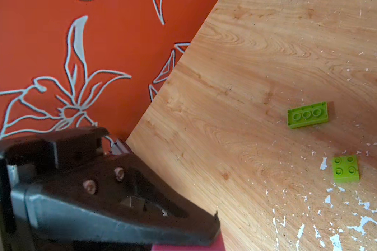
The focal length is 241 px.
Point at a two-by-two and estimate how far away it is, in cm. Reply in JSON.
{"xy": [345, 169], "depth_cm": 34.5}
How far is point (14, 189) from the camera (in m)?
0.11
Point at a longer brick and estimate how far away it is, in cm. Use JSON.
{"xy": [309, 115], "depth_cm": 41.1}
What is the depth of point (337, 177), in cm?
34.8
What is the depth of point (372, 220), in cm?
32.6
